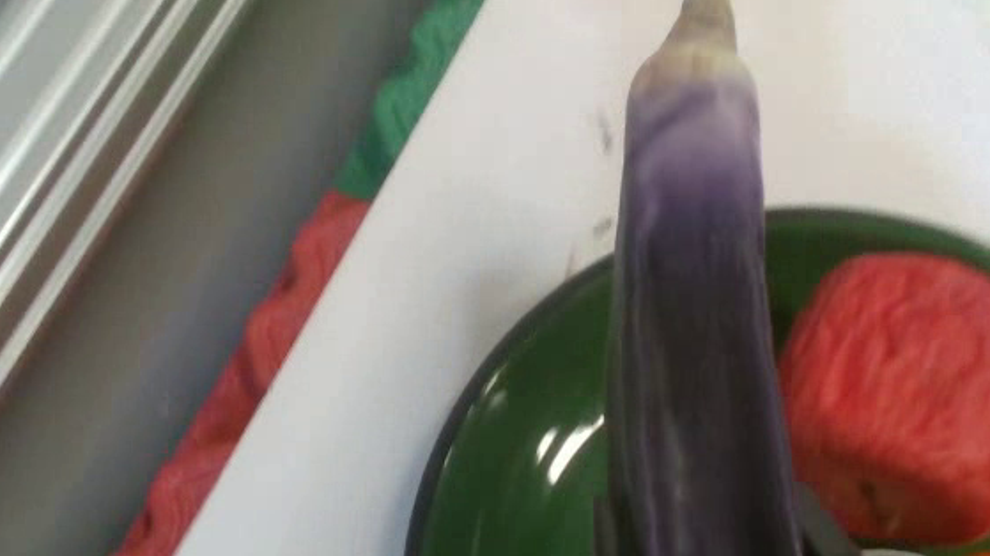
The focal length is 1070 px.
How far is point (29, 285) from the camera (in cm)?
41.9
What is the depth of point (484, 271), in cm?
34.8
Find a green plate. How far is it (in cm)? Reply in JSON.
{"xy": [514, 478], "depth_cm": 31.1}
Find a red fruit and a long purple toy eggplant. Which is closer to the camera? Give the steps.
Red fruit: pixel (907, 360), depth ≈ 26.7 cm
Long purple toy eggplant: pixel (695, 519), depth ≈ 16.2 cm
Depths: 16.2 < 26.7
Answer: long purple toy eggplant
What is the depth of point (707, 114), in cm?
17.7
